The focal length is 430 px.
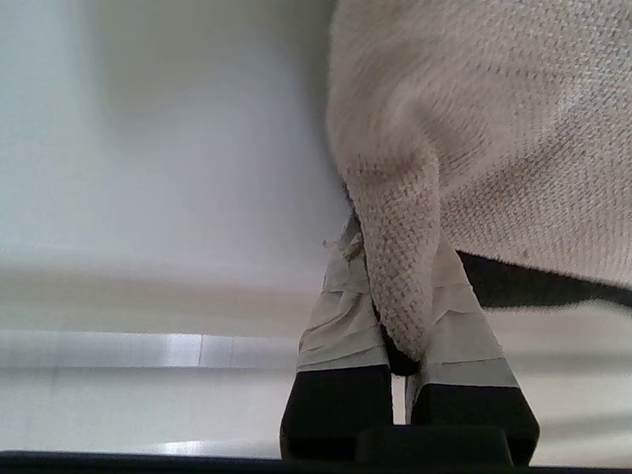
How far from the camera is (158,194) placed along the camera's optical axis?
0.175 m

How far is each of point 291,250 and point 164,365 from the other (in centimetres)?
7.0

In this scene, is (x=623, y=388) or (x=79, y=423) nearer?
(x=79, y=423)

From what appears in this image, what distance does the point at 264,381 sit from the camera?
191 mm

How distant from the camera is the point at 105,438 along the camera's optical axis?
16.9cm

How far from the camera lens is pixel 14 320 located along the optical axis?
0.159 metres

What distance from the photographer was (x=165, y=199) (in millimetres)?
176

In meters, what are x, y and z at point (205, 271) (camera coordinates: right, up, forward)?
(-0.046, -0.014, 0.183)

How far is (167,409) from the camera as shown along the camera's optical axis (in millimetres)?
176

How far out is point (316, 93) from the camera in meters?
0.194

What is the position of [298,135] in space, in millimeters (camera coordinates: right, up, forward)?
(-8, 45, 194)

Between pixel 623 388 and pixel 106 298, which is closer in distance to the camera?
pixel 106 298

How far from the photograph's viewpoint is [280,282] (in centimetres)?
19.4

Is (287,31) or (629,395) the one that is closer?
(287,31)

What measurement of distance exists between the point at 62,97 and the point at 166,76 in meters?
0.037

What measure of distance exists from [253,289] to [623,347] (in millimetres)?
271

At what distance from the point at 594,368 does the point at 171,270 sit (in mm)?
274

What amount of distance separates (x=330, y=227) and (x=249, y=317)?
2.14 inches

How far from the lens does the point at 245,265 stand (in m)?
0.189

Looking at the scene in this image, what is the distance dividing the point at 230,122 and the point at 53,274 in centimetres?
8.8

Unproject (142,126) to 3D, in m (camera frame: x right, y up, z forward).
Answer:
(-0.067, 0.043, 0.172)
